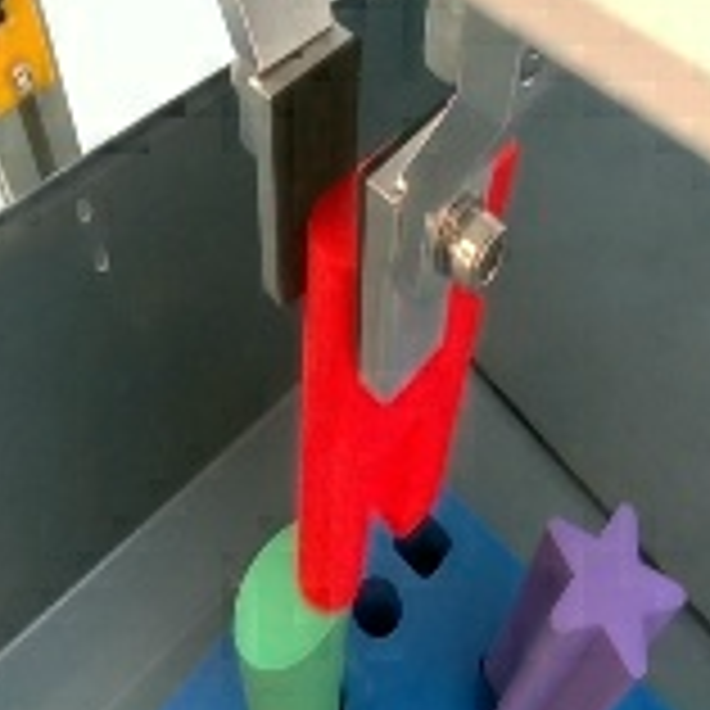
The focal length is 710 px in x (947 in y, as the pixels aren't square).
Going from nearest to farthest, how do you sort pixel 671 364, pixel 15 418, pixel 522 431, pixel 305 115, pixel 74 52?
pixel 305 115 < pixel 15 418 < pixel 671 364 < pixel 522 431 < pixel 74 52

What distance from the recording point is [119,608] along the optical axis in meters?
0.35

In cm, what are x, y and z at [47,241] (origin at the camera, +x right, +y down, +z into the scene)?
(-13.0, -3.6, 29.5)

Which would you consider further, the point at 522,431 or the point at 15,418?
the point at 522,431

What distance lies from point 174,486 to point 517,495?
0.19 metres

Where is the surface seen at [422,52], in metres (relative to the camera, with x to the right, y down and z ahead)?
(0.036, -0.122, 0.395)

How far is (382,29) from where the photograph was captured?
1.221ft

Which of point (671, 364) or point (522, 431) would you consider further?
point (522, 431)

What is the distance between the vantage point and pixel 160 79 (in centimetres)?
55.5

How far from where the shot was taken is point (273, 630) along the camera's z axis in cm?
20.1

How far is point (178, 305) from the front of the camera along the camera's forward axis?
0.35 m

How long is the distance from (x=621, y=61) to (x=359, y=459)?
0.11 m

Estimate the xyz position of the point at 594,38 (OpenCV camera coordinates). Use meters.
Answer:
(0.024, -0.023, 0.073)

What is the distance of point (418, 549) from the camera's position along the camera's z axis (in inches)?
13.91

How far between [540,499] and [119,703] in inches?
9.43

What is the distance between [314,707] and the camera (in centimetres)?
22.8

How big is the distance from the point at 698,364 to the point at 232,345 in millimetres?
242

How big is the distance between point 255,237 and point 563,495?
0.662 feet

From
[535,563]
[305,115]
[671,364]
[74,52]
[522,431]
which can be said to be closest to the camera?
[305,115]

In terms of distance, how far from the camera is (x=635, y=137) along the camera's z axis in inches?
15.29

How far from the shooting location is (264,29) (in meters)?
0.13

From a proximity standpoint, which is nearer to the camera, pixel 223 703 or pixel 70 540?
pixel 223 703

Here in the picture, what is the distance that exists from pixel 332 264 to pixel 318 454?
0.05 metres
